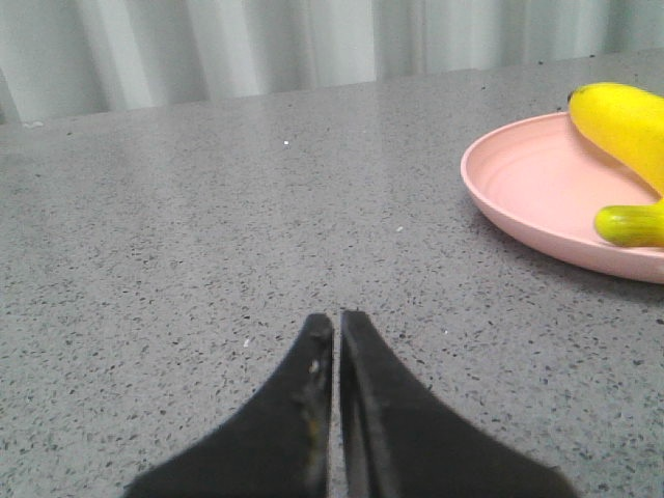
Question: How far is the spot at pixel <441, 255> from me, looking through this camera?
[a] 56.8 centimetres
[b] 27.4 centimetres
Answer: [b] 27.4 centimetres

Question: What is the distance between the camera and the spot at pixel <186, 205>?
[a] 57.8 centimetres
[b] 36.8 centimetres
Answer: [b] 36.8 centimetres

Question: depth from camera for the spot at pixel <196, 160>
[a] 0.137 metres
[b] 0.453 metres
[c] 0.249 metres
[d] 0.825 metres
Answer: [b] 0.453 metres

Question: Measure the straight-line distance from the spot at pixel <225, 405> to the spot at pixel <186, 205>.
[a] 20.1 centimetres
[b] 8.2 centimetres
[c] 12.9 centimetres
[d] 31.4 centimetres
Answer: [a] 20.1 centimetres

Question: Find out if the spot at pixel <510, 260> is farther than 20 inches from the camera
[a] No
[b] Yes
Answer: [a] No

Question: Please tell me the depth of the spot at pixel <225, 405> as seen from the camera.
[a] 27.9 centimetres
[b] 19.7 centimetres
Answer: [b] 19.7 centimetres

